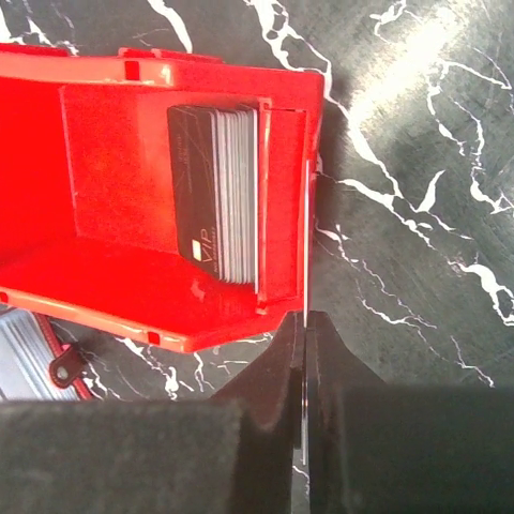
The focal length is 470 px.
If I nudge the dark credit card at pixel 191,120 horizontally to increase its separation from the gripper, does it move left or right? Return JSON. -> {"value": "left"}
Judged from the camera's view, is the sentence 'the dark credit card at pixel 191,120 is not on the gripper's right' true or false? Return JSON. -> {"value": "true"}
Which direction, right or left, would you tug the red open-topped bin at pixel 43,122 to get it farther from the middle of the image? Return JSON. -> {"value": "left"}
